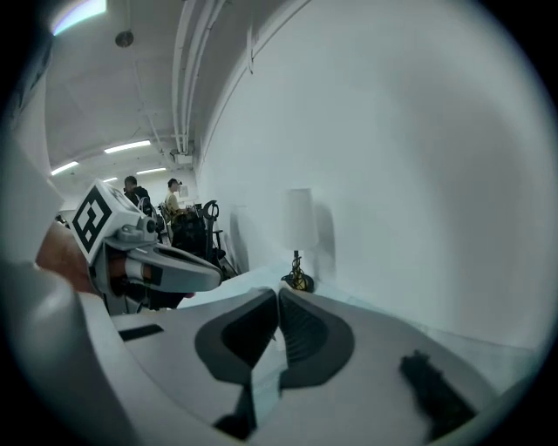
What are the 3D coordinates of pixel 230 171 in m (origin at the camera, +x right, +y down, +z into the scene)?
(-0.459, -0.487, 1.167)

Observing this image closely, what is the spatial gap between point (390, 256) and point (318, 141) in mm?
432

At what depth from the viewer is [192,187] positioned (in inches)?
180.81

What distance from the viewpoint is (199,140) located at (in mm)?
2605

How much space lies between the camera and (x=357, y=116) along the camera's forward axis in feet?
0.92

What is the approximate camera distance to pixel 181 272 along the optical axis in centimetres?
10.9

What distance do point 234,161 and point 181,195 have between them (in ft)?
15.68

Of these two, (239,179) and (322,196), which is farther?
(239,179)

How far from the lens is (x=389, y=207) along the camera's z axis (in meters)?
0.28

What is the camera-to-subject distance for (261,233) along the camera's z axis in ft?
2.90

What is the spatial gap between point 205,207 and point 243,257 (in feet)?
2.05

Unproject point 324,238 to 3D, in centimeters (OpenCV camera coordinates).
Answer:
(17.4, 6.1, 47.7)

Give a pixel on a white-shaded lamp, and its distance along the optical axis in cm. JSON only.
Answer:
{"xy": [300, 227], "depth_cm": 37.3}

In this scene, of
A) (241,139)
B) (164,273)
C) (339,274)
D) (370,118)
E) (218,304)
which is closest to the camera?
(218,304)

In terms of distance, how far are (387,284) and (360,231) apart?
0.18m

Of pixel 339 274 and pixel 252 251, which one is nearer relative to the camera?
pixel 339 274

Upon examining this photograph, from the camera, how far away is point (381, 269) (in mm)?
319

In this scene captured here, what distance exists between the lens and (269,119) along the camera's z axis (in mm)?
587
